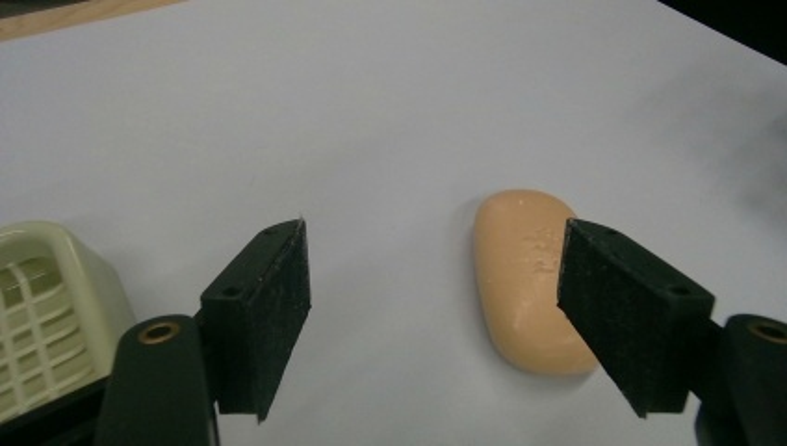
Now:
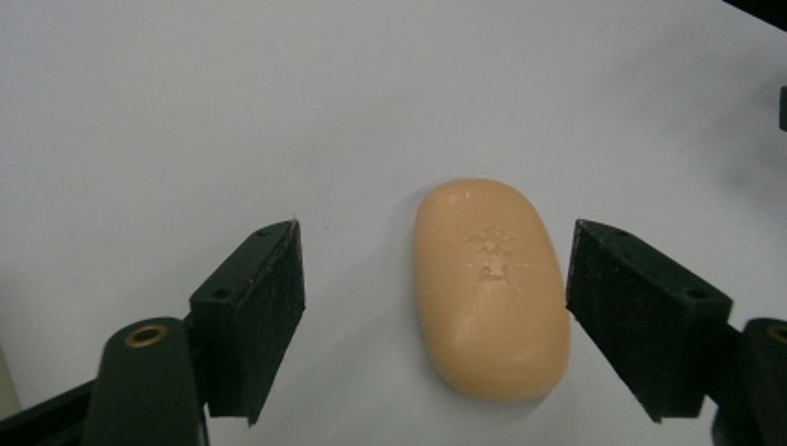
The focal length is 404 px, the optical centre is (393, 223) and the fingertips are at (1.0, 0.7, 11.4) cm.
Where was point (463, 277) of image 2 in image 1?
[520, 269]
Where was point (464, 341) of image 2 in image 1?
[523, 321]
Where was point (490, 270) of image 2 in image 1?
[543, 264]
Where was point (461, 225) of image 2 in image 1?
[516, 227]
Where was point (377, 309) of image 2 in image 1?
[441, 296]
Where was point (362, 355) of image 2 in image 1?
[431, 335]
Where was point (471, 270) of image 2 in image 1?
[527, 264]
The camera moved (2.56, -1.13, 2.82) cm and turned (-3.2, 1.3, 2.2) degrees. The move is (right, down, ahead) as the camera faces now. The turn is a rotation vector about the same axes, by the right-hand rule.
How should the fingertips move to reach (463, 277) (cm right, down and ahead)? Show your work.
In image 1: (520, 269)
Lens distortion: small
With the camera's turn undone = (520, 269) rotated by (3.2, -1.3, -2.2) degrees = (511, 241)
Disparity in x = 511 − 463 = 48 px
Pixels from centre = 511 − 393 = 118 px
Depth = (focal length × move right − pixels from centre × move ahead) ÷ disparity = (404 × 2.56 − 118 × 2.82) ÷ 48 = (1034.24 − 332.76) ÷ 48 = 701.48 ÷ 48 = 14.6 cm
Right of the camera = (x − centre x) × depth ÷ focal length = (463 − 393) × 14.6 ÷ 404 = 2.5 cm
Down from the camera = (y − centre y) × depth ÷ focal length = (277 − 223) × 14.6 ÷ 404 = 2.0 cm
From the fingertips = (right, down, depth) − fingertips = (2.5, 2.0, 14.6) − (1.0, 0.7, 11.4) = (1.5, 1.3, 3.2) cm
Between the fingers? no
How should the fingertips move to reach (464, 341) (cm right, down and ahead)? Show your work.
In image 1: (523, 321)
Lens distortion: small
With the camera's turn undone = (523, 321) rotated by (3.2, -1.3, -2.2) degrees = (515, 292)
Disparity in x = 515 − 464 = 51 px
Pixels from centre = 515 − 393 = 122 px
Depth = (focal length × move right − pixels from centre × move ahead) ÷ disparity = (404 × 2.56 − 122 × 2.82) ÷ 51 = (1034.24 − 344.04) ÷ 51 = 690.2 ÷ 51 = 13.5 cm
Right of the camera = (x − centre x) × depth ÷ focal length = (464 − 393) × 13.5 ÷ 404 = 2.4 cm
Down from the camera = (y − centre y) × depth ÷ focal length = (341 − 223) × 13.5 ÷ 404 = 3.9 cm
From the fingertips = (right, down, depth) − fingertips = (2.4, 3.9, 13.5) − (1.0, 0.7, 11.4) = (1.4, 3.2, 2.1) cm
Between the fingers? no
